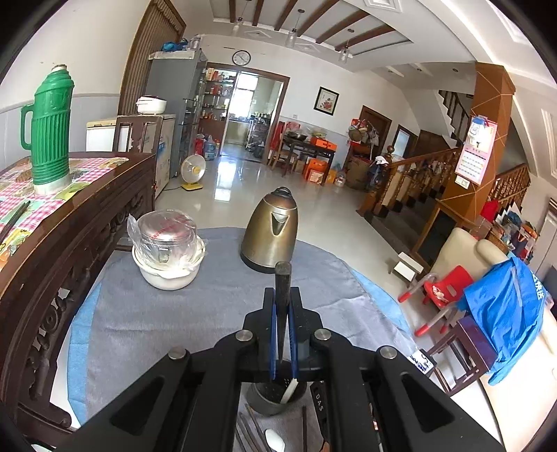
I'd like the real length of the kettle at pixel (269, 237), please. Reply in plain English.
The true length of the kettle at pixel (269, 237), not its pixel size, is 9.6 inches.

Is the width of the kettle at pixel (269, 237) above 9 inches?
No

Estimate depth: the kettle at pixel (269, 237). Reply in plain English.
The kettle at pixel (269, 237) is at a depth of 21.8 inches.

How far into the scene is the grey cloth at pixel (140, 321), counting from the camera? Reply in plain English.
Along the camera's viewing axis, the grey cloth at pixel (140, 321) is 13.9 inches out.

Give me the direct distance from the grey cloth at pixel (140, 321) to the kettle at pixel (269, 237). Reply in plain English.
The grey cloth at pixel (140, 321) and the kettle at pixel (269, 237) are 14.8 inches apart.

